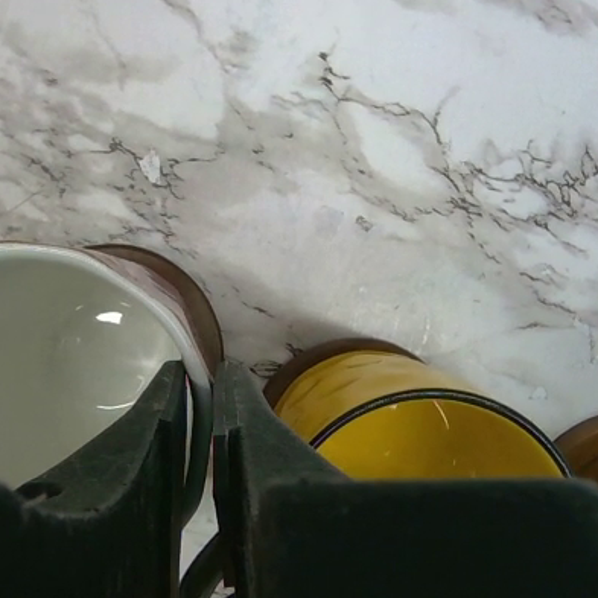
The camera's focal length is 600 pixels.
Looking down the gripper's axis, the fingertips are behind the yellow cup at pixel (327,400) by 0.9 centimetres.
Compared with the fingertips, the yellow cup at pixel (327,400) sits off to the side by 3.6 centimetres to the right.
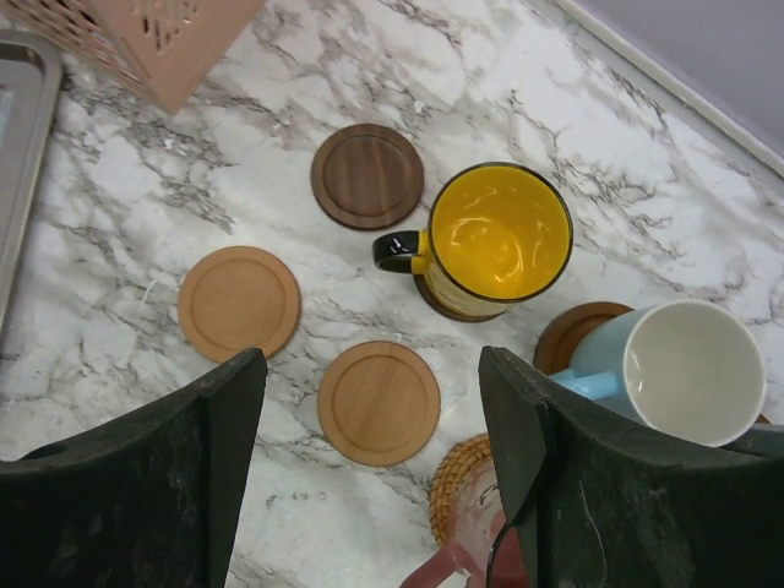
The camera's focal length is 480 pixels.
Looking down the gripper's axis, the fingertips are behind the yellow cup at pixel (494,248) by 18.1 centimetres.
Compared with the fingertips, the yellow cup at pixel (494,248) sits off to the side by 8.6 centimetres to the right.
